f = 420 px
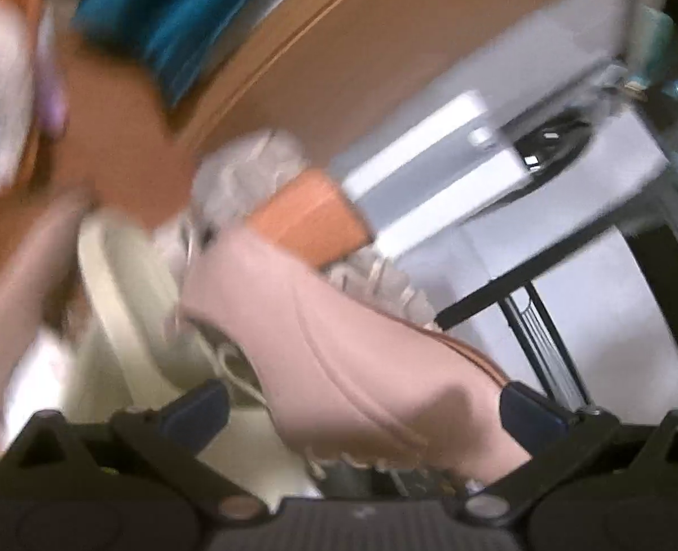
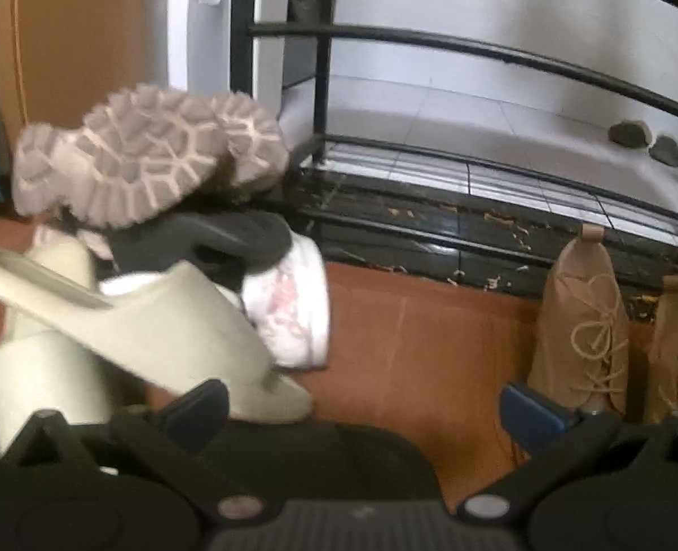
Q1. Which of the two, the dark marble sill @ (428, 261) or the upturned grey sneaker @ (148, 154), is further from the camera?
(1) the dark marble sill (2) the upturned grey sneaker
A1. 1

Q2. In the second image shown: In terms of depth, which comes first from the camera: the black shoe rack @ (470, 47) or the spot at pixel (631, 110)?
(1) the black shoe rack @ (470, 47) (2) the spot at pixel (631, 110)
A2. 1

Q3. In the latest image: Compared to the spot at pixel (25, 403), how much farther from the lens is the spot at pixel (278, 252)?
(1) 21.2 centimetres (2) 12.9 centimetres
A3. 2

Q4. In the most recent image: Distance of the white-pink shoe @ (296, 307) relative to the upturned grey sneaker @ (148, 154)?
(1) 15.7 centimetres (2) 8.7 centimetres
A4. 1

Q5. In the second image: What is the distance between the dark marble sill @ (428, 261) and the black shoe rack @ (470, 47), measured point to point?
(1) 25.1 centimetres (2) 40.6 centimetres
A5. 1

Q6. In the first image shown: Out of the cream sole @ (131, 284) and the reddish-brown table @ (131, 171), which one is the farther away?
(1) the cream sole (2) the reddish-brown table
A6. 2

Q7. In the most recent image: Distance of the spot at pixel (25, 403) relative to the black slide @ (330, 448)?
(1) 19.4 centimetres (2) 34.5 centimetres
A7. 1

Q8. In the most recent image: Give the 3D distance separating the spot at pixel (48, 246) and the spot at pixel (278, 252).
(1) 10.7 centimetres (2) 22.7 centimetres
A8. 2

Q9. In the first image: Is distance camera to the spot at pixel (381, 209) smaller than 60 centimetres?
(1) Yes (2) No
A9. 2

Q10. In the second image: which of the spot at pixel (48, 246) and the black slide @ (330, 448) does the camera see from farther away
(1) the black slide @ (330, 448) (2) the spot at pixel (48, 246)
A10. 2

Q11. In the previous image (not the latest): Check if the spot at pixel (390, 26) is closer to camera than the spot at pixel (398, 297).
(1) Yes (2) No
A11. 2

